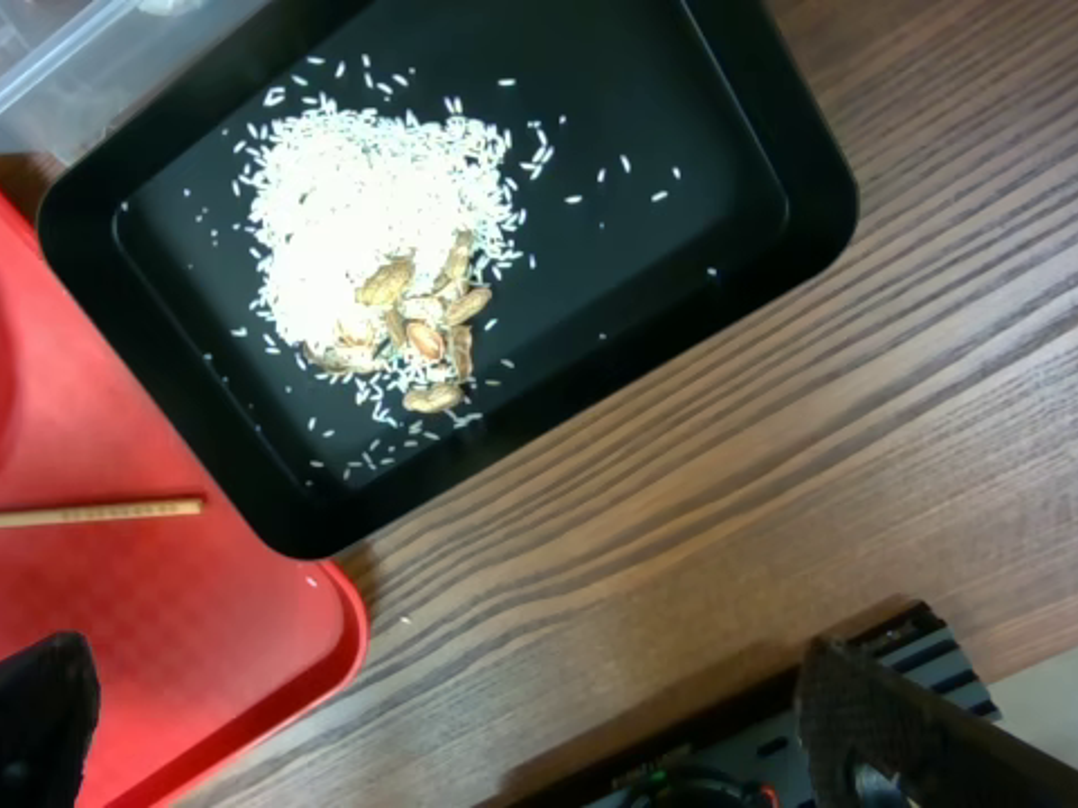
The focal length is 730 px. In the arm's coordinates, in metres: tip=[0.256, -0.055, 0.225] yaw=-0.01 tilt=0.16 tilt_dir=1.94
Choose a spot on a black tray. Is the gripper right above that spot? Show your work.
Black tray: at (668, 79)
Going straight down, the gripper lands at: (479, 335)
Gap right in the image ≈ 0.071 m
Gap up in the image ≈ 0.104 m
Image right, in the arm's axes = (cos(yaw), sin(yaw)) = (cos(-0.01), sin(-0.01)) = (1.000, -0.010)
Image up, in the arm's axes = (-sin(yaw), cos(yaw)) = (0.010, 1.000)
Move = gap right × image right + gap up × image up = 0.071 × (1.000, -0.010) + 0.104 × (0.010, 1.000) = (0.072, 0.103) m
Target = tip + move = (0.256, -0.055) + (0.072, 0.103) = (0.328, 0.048) m
Distance to move = √(0.072² + 0.103²) = 0.126 m
Lined up (within 0.02 m)? 0.126 ≥ 0.02, so no
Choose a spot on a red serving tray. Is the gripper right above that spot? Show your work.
Red serving tray: at (223, 627)
Going straight down, the gripper lands at: (479, 335)
Gap right in the image ≈ -0.129 m
Gap up in the image ≈ -0.157 m
Image right, in the arm's axes = (cos(yaw), sin(yaw)) = (cos(-0.01), sin(-0.01)) = (1.000, -0.010)
Image up, in the arm's axes = (-sin(yaw), cos(yaw)) = (0.010, 1.000)
Move = gap right × image right + gap up × image up = -0.129 × (1.000, -0.010) + (-0.157) × (0.010, 1.000) = (-0.131, -0.156) m
Target = tip + move = (0.256, -0.055) + (-0.131, -0.156) = (0.125, -0.211) m
Distance to move = √((-0.131)² + (-0.156)²) = 0.204 m
Lined up (within 0.02 m)? 0.204 ≥ 0.02, so no
